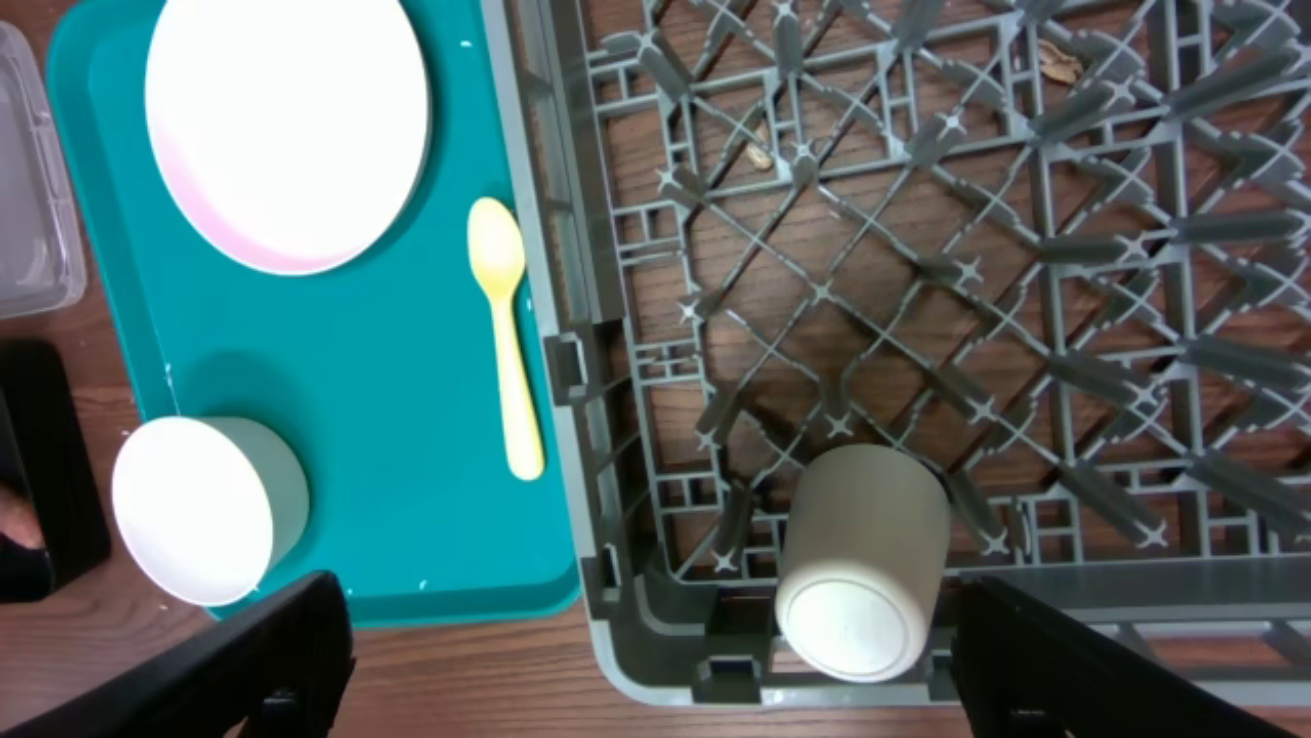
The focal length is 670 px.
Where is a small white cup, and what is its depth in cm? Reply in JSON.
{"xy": [212, 490], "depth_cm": 40.1}
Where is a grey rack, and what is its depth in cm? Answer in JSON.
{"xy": [1121, 290], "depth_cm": 29.4}
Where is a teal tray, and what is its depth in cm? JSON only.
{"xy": [343, 355], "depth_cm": 41.1}
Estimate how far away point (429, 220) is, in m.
0.38
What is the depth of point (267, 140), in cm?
39.6
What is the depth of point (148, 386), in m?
0.44
